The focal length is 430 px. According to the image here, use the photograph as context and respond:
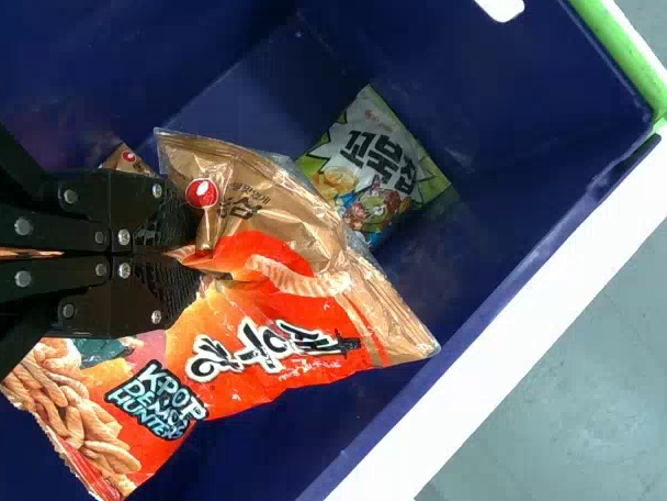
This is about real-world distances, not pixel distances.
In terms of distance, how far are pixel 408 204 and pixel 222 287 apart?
0.589ft

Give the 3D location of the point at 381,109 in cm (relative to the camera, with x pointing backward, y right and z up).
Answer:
(-29.7, 3.3, 9.7)

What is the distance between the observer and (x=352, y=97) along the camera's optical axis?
0.31 meters

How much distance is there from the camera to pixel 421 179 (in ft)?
0.96

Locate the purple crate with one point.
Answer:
(515,111)

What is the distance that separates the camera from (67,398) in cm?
12.6

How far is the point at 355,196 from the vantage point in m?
0.29

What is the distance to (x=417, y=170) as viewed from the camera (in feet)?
0.96

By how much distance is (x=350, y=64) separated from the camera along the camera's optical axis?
30.1cm

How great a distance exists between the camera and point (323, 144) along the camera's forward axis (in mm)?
295

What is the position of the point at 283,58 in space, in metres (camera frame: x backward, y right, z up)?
(-0.300, -0.035, 0.133)

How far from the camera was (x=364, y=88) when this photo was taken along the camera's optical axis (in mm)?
302

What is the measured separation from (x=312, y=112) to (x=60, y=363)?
22.8 centimetres
